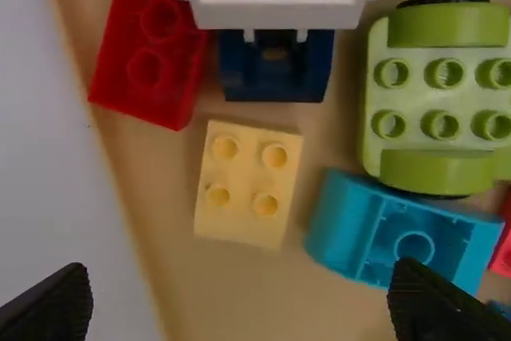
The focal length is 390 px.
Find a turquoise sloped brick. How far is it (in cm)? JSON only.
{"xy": [400, 231], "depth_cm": 12.2}
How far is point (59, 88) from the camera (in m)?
0.154
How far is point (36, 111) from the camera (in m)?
0.157
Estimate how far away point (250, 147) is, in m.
0.128
